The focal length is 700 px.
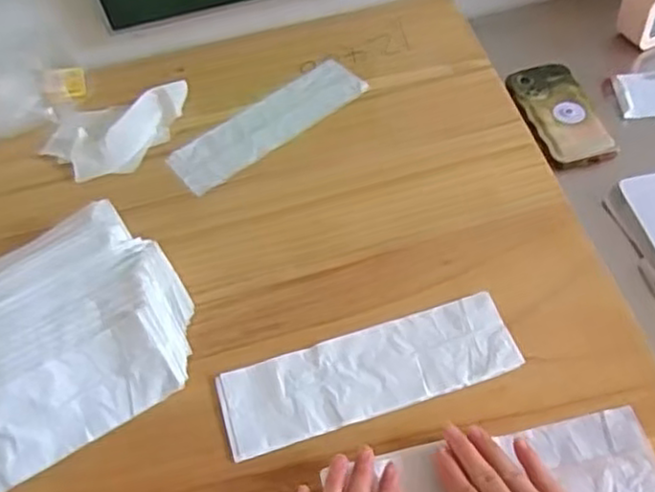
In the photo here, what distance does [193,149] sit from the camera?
80.0 cm

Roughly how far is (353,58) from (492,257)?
0.358 meters

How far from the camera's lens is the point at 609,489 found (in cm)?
51.8

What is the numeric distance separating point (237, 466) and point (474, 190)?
1.183 feet

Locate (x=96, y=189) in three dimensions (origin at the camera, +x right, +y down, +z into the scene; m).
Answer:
(-0.259, -0.063, 0.791)

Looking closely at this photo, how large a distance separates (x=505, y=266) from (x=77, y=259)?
1.325ft

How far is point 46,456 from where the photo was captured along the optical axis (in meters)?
0.588

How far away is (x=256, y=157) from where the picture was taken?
790mm

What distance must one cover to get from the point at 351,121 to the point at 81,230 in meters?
0.316

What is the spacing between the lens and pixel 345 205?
728 mm

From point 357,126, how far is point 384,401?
334mm

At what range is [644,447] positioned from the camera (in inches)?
20.91

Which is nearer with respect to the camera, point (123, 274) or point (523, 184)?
point (123, 274)

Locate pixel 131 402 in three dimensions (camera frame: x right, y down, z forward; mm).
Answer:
(-172, 138, 609)

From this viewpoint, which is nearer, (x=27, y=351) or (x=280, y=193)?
(x=27, y=351)

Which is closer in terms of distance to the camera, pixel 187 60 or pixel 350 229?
pixel 350 229

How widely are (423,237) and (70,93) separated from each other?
48.1 cm

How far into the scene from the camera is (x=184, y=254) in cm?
71.2

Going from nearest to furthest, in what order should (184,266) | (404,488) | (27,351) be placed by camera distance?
(404,488), (27,351), (184,266)

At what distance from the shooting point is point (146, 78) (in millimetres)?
898

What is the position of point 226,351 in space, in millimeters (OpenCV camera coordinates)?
(-92, 97, 634)

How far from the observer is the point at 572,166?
0.796m

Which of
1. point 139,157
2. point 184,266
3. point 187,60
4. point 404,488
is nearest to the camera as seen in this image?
point 404,488
